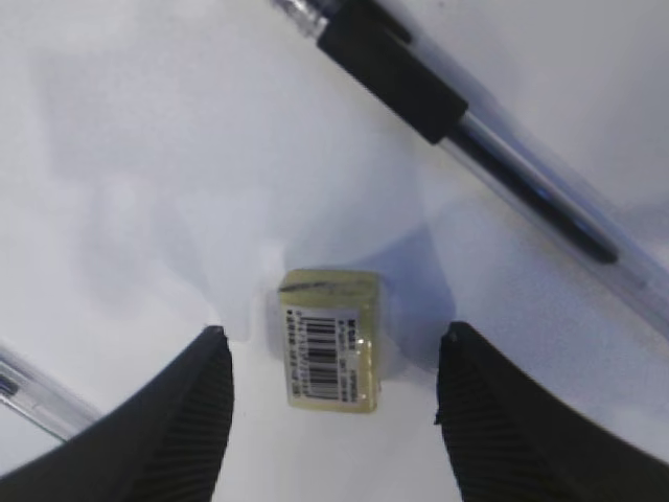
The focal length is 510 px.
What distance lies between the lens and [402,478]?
0.15 m

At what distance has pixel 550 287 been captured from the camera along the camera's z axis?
116 mm

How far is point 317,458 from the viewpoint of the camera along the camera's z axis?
0.15m

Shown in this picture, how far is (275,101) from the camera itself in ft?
0.37

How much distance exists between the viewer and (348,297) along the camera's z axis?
0.12m

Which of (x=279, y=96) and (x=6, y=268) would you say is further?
(x=6, y=268)

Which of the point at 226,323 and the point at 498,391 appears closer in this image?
the point at 498,391

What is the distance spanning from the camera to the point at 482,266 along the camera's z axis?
117mm

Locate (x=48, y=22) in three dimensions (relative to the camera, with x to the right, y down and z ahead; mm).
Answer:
(-64, -46, 115)

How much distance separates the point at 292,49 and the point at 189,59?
23 millimetres

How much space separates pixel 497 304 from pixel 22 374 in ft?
0.46

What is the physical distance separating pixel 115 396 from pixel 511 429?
0.12 m

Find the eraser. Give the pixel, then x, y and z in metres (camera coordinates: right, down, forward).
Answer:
(327,339), at (-0.002, 0.025, 0.119)

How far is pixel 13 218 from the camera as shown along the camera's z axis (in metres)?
0.14

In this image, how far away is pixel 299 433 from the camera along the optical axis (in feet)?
0.48

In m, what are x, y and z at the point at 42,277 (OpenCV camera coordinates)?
(-0.081, 0.013, 0.143)

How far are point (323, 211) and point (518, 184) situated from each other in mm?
43

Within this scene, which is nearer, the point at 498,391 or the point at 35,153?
the point at 498,391
